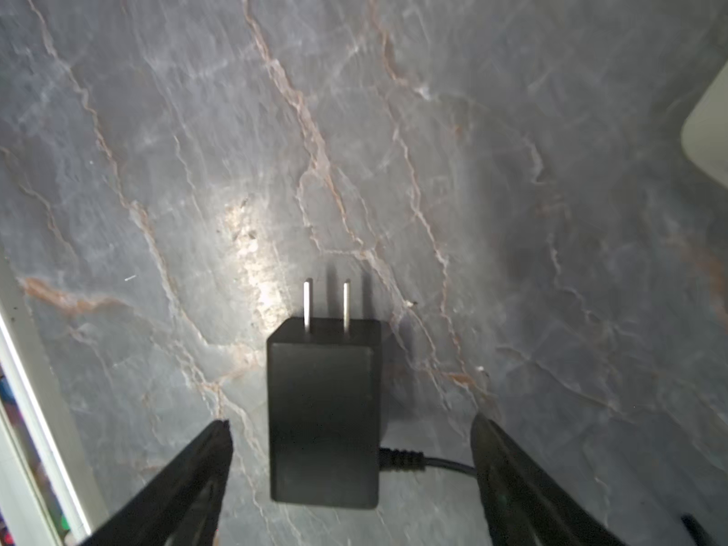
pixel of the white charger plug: White charger plug not visible
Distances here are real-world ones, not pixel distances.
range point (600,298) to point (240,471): 149mm
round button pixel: Not found
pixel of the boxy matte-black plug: (323,411)
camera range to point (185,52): 103mm
